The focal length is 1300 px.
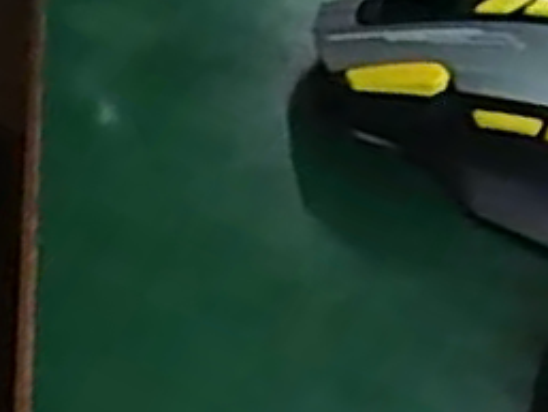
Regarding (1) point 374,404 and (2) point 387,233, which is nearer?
(1) point 374,404

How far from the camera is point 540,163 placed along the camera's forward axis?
323mm

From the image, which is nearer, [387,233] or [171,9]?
[387,233]

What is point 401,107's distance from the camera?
32.4cm

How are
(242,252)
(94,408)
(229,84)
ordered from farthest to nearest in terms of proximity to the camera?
(229,84) → (242,252) → (94,408)

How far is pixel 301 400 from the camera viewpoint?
0.954ft

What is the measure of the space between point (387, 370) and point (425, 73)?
72mm

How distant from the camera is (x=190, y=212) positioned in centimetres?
31.8

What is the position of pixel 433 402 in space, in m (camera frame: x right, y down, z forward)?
(0.035, 0.043, 0.292)

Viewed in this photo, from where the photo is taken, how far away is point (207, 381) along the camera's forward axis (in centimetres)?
29.1

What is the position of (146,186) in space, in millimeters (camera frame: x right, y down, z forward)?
(-32, -5, 320)

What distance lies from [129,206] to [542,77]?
4.11 inches

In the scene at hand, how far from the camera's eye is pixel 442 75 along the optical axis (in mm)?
314

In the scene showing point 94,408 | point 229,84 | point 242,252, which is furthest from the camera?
point 229,84

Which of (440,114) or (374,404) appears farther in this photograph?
(440,114)

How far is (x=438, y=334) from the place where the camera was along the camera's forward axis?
0.304m

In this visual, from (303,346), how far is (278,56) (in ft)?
0.290

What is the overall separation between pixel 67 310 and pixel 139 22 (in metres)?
0.095

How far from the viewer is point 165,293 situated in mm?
304

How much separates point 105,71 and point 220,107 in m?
0.033

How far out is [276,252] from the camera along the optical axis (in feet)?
1.033

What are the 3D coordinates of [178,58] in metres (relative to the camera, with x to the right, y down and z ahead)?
(-0.026, -0.040, 0.350)

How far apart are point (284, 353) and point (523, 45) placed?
9.6cm
